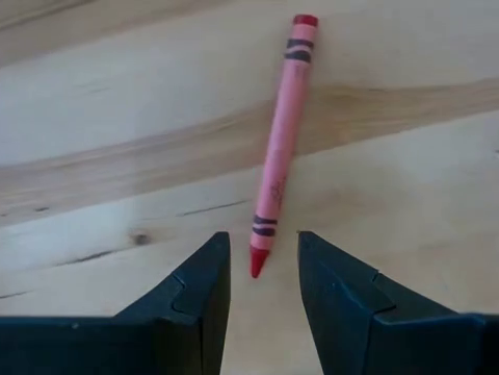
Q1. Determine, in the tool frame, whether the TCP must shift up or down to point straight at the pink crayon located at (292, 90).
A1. up

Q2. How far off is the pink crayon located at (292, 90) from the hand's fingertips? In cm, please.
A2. 5.3cm

